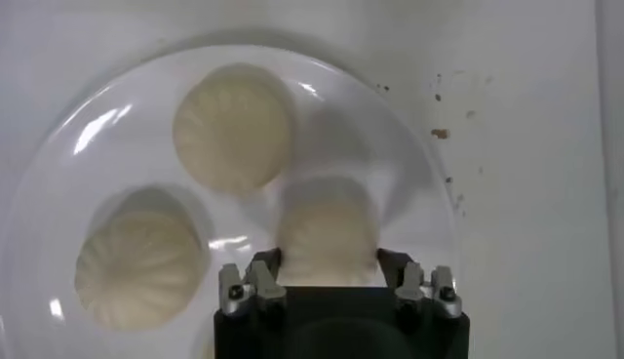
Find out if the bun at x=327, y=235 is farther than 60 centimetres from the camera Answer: no
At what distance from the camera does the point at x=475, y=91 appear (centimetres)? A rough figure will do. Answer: 26 centimetres
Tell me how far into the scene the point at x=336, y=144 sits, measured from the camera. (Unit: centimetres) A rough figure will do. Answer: 24 centimetres
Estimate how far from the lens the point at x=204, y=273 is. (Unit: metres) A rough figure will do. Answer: 0.24 metres
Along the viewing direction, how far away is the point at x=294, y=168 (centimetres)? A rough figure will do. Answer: 24 centimetres
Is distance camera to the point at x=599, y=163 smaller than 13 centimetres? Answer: no
